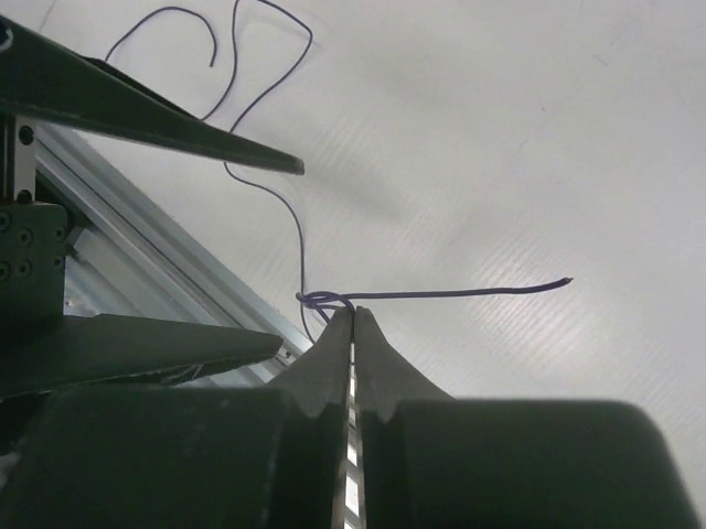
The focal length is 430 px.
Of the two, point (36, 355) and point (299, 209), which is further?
point (299, 209)

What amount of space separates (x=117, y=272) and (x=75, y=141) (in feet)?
0.386

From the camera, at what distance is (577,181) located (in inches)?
10.84

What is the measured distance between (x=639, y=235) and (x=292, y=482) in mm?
297

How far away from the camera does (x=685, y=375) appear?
0.875ft

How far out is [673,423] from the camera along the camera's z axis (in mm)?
269

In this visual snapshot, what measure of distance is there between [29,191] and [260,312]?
20.7cm

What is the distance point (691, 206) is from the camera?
0.859 feet

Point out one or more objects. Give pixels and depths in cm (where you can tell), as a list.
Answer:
- white table (530, 132): 28.0 cm
- thin purple cable (441, 293)

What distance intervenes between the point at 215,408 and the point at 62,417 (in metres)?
0.012

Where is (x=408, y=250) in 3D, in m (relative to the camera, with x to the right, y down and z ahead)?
(0.038, -0.014, 0.302)

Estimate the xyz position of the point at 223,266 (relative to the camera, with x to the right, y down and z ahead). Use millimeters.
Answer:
(-102, -3, 336)

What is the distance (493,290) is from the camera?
290 mm

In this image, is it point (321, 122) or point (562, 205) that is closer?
point (562, 205)

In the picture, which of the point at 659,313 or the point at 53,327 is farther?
the point at 659,313

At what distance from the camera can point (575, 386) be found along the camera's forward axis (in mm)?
281

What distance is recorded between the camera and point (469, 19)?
0.285 m

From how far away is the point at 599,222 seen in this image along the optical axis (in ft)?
0.898
